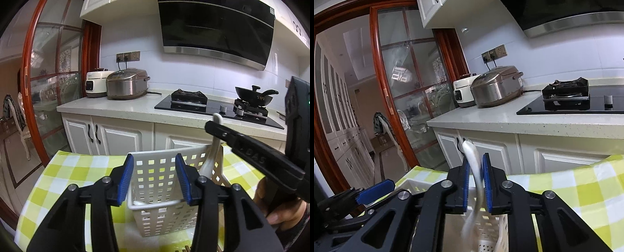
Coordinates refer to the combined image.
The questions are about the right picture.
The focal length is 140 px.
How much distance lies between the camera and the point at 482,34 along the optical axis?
100.5 cm

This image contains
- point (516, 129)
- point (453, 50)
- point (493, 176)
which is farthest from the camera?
point (453, 50)

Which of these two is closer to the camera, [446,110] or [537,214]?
[537,214]

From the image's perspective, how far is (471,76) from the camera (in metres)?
1.10

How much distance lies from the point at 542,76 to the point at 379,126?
228.7 cm

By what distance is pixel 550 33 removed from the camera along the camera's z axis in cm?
61.2

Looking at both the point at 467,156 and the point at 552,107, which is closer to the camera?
the point at 467,156

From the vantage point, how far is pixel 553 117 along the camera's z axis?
35.5 cm

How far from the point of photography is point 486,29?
0.95 m

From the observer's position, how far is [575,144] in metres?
0.30

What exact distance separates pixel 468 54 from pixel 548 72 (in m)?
0.79

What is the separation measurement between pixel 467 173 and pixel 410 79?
1.23 m

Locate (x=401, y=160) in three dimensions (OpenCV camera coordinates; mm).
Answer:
(-1496, 767, 2694)

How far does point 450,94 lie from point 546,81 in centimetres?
95.1

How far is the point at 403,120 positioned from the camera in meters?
1.08

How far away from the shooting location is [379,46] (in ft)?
2.77

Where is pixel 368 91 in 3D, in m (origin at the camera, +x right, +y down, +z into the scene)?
(-3.675, -1.252, 3.937)
